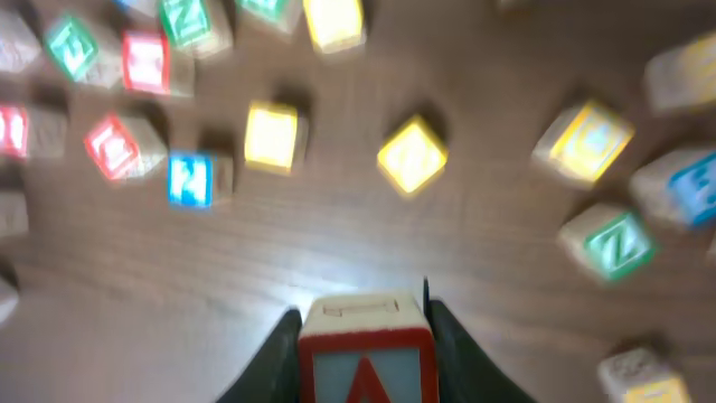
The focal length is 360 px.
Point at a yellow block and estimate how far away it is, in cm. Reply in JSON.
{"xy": [414, 155], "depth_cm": 21.0}
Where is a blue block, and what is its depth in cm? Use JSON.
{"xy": [190, 163], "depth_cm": 22.6}
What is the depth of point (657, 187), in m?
0.201
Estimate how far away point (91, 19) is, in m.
0.254
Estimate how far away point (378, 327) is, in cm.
7.1
